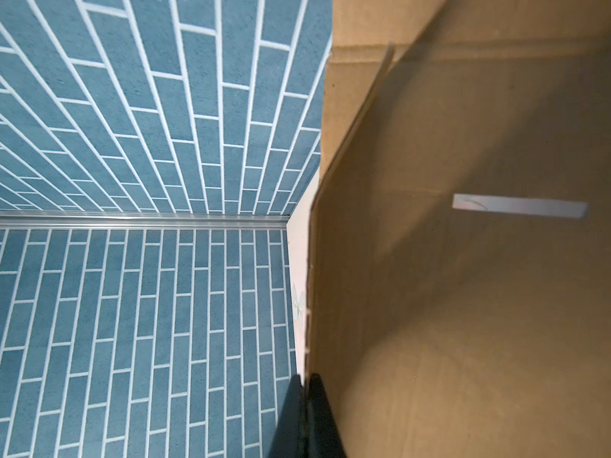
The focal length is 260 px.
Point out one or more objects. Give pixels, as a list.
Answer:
- paper box [486, 317]
- raised panel [486, 277]

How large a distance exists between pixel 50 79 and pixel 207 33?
0.674 ft

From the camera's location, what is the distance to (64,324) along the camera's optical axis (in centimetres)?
57.1

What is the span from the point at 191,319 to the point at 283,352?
0.831ft

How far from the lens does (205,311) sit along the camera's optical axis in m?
0.660

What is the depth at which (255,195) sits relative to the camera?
25.32 inches

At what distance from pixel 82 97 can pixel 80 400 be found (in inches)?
22.64

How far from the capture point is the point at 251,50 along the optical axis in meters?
0.307

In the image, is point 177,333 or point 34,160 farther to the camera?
point 177,333

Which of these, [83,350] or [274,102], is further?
[83,350]

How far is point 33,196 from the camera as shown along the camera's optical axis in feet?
1.793

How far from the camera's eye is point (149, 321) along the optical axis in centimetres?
61.9

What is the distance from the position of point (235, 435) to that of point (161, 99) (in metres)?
0.670

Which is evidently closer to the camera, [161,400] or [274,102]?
[274,102]

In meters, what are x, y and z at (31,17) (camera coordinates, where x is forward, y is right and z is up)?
(0.257, -0.264, 0.191)

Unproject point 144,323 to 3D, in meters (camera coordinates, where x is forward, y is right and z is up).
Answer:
(0.614, -0.392, -0.217)

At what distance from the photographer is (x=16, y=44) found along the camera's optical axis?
27.8cm

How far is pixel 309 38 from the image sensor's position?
30.1cm
